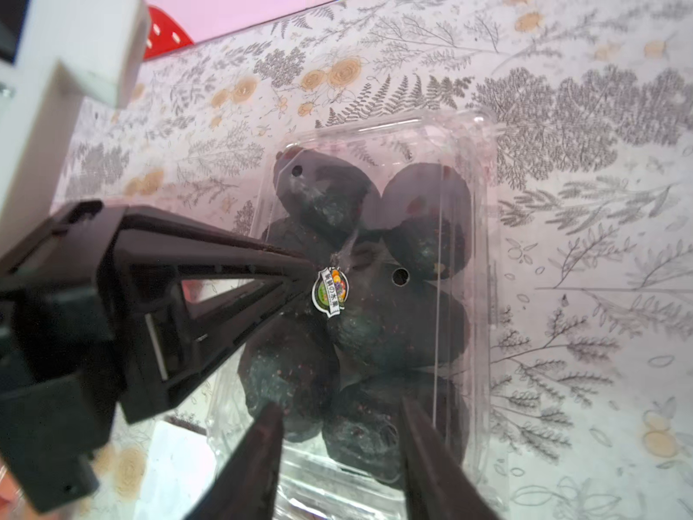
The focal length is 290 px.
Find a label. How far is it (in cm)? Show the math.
Location: (330, 289)
Edge pixels: (323, 312), (337, 268)
Span in the image = √((337 − 323)² + (312 − 268)²) = 46 px
Real span ≈ 2.3 cm
Depth = focal length × real span ÷ span in the image = 290 × 2.3 ÷ 46 = 14.5 cm
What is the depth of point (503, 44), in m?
0.26
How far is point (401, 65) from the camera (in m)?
0.30
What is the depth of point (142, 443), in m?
0.27
